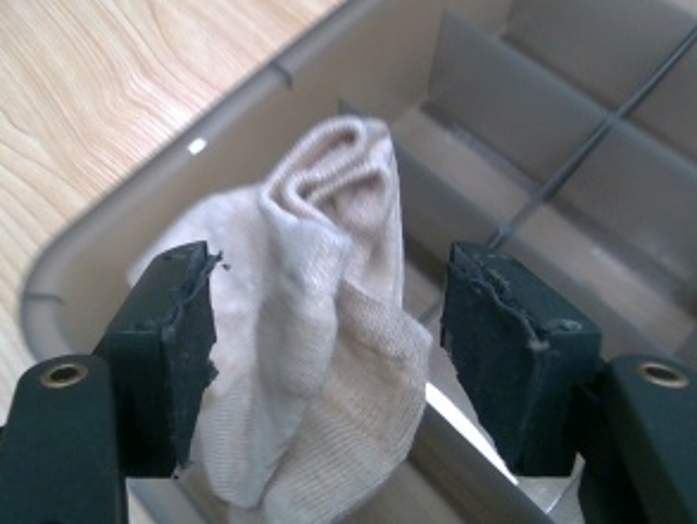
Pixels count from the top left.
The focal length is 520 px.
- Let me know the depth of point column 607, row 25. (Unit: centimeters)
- 23.3 centimeters
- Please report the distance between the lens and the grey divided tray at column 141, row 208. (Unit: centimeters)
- 14.0 centimeters
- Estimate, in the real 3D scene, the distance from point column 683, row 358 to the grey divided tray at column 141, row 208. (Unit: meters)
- 0.199 meters
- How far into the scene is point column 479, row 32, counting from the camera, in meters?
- 0.203 meters
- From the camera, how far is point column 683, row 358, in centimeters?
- 20.6 centimeters
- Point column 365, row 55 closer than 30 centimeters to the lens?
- yes
